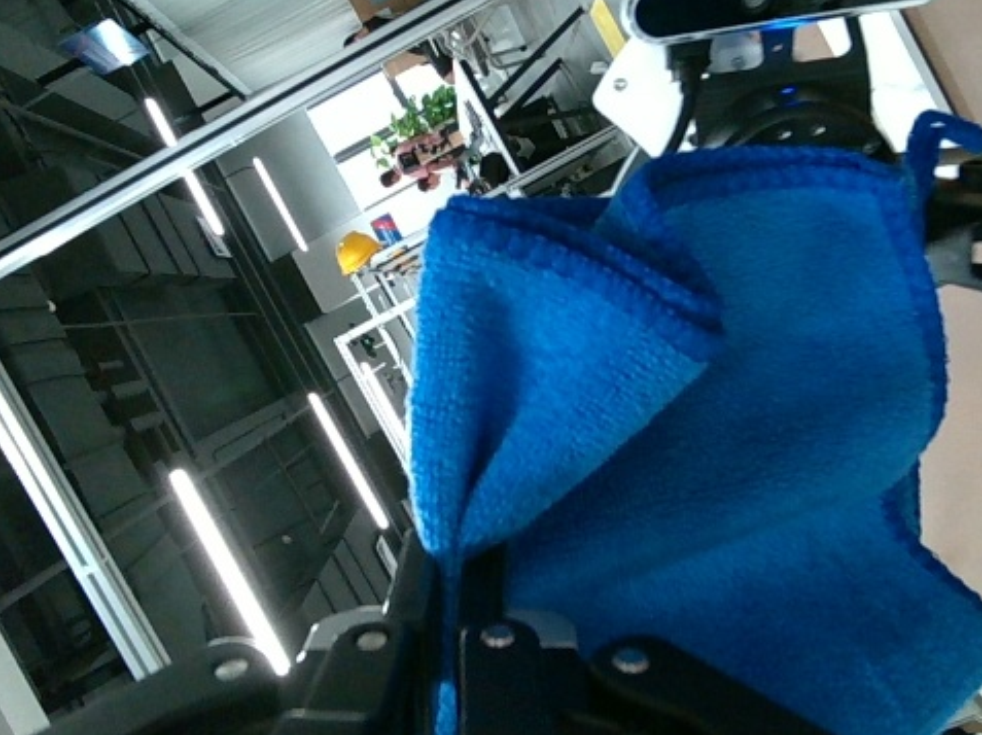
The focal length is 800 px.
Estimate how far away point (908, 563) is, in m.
0.160
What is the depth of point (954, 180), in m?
0.303
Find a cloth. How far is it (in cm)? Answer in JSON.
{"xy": [655, 433], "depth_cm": 15.9}
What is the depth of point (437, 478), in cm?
14.3
